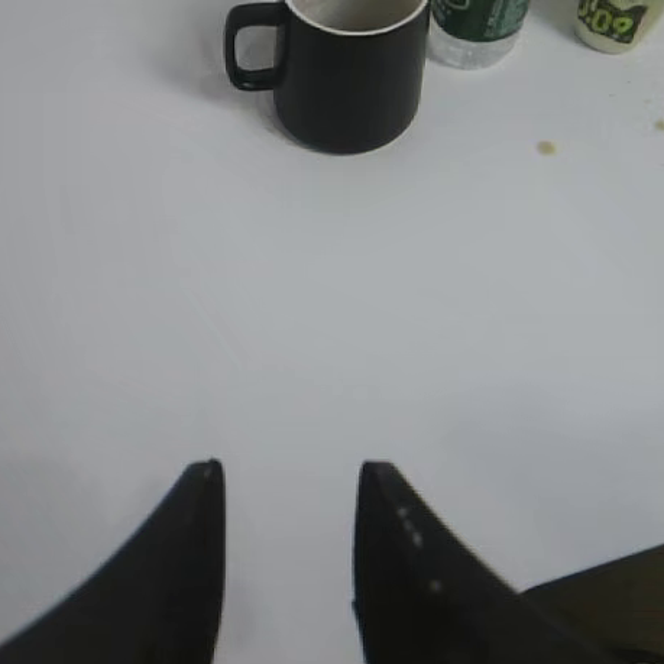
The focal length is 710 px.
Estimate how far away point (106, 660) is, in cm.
6.6
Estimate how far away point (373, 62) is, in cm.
37.6
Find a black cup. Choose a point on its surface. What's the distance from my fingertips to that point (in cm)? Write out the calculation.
Where the fingertips would meet: at (289, 533), depth ≈ 12.0 cm
Black cup: at (339, 65), depth ≈ 37.8 cm
Forward = object depth − fingertip depth = 37.8 − 12.0 = 25.8 cm
Right of the fingertips ≈ 3.2 cm
Down from the fingertips ≈ -17.1 cm
Total distance = √(forward² + right² + down²) = √(25.8² + 3.2² + (-17.1)²) = 31.1 cm
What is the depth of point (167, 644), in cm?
7.2
